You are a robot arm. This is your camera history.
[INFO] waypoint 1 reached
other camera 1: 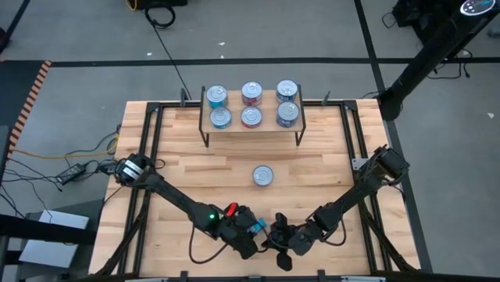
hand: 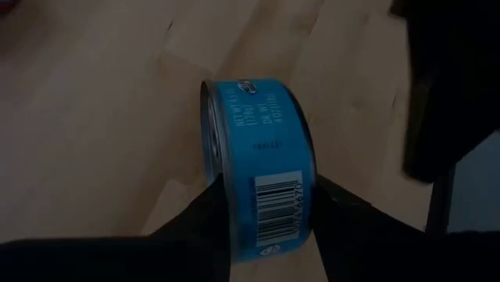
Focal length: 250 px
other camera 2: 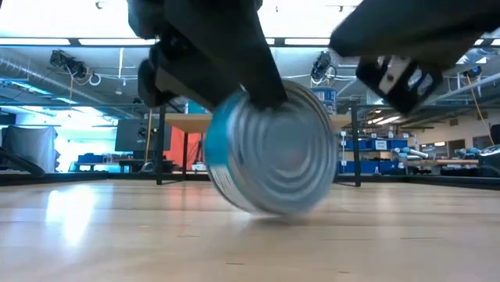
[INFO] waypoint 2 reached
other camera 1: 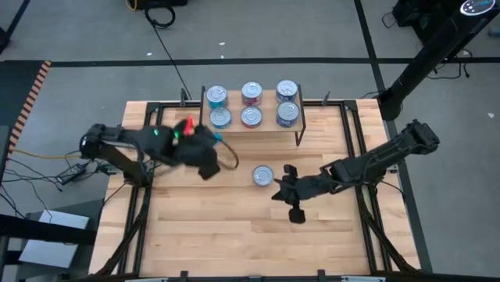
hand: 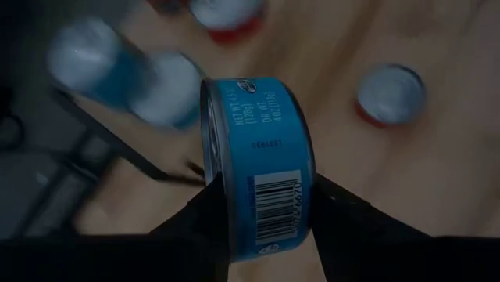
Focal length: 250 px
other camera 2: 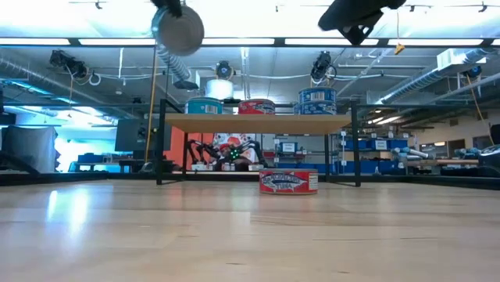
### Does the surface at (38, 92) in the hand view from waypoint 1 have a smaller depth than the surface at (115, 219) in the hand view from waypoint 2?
yes

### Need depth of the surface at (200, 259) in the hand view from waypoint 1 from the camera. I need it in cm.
5.3 centimeters

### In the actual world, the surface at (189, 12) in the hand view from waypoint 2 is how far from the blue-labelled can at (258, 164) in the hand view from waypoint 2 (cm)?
29.3 centimeters

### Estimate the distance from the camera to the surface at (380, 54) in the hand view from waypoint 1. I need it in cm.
23.3 centimeters

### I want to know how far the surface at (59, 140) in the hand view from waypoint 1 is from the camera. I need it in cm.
14.7 centimeters

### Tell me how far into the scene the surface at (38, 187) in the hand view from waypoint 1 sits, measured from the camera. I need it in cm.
13.8 centimeters

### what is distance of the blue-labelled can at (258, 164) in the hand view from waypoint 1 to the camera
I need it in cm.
8.6 centimeters

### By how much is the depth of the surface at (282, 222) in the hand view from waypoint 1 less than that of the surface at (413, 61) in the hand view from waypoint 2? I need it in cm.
28.2 centimeters

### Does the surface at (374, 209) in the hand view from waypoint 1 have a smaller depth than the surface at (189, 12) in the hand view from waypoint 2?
yes

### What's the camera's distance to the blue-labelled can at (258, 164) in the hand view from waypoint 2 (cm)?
8.6 centimeters

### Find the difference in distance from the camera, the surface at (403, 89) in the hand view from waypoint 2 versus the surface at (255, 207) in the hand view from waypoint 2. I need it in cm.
24.8 centimeters

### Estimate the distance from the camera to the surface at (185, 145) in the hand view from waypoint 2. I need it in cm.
27.2 centimeters

